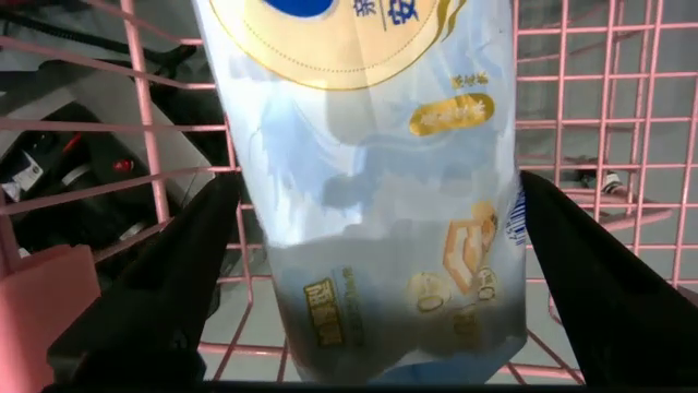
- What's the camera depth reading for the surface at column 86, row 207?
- About 26.5 inches.
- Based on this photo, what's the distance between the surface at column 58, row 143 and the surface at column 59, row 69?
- About 5.2 inches.
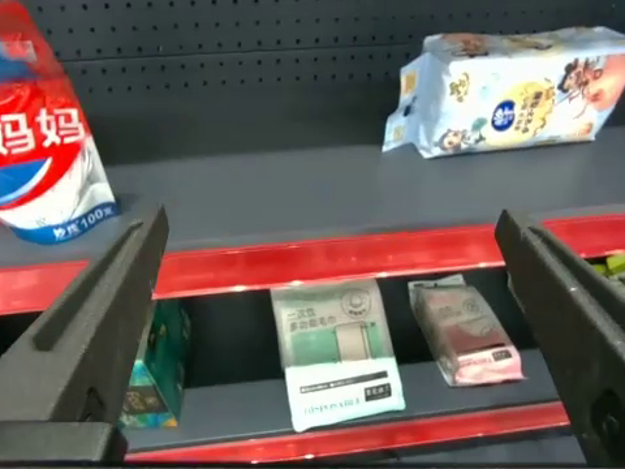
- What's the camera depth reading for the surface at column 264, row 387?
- About 27.5 inches.
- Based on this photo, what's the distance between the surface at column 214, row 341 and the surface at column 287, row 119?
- About 16.8 inches.
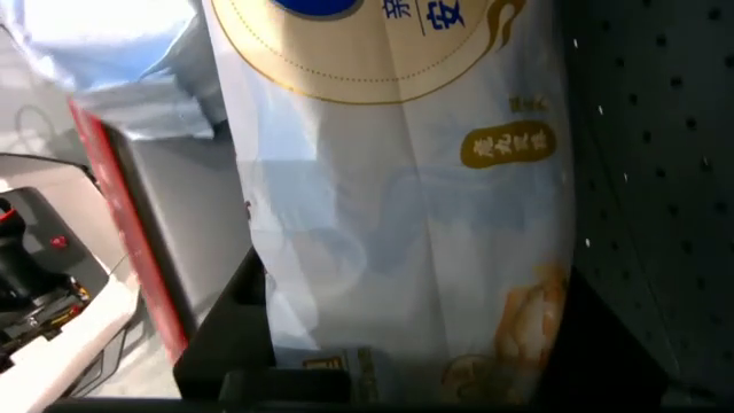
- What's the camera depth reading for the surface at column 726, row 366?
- About 9.5 inches.
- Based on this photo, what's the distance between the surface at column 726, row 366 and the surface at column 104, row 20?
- About 15.1 inches.
